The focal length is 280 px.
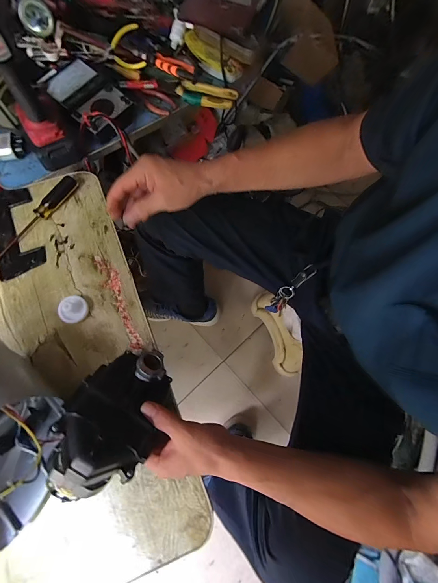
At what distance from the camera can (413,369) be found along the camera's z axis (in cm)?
30.9

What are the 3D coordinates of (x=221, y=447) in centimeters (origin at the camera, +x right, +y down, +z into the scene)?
(0.4, 19.6, 34.4)

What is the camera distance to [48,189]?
1.758 ft

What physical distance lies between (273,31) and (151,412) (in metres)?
1.34

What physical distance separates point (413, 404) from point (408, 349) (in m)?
0.07

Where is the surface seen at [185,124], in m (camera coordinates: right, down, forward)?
(-0.111, -0.552, 0.908)

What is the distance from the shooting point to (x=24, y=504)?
0.38 metres

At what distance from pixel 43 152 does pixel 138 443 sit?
0.53 metres

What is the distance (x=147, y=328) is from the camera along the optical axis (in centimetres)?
47.3

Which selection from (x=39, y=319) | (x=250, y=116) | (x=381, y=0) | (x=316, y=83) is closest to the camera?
(x=39, y=319)

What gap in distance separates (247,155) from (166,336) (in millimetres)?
681

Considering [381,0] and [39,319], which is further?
[381,0]

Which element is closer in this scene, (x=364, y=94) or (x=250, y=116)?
(x=250, y=116)

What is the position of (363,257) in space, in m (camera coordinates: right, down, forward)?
(0.181, -0.043, 0.344)

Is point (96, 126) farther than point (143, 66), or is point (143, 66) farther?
point (143, 66)

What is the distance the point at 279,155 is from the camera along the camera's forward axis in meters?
0.40

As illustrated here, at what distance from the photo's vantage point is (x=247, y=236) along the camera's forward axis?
0.52 metres

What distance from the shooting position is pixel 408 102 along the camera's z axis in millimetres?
261

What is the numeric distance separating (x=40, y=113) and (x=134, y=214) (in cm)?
28.2

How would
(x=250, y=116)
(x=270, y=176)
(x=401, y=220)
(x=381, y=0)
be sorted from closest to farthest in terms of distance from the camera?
(x=401, y=220) → (x=270, y=176) → (x=250, y=116) → (x=381, y=0)

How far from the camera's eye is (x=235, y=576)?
769mm

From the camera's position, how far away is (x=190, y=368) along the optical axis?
0.90 metres

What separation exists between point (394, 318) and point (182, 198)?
0.31 m
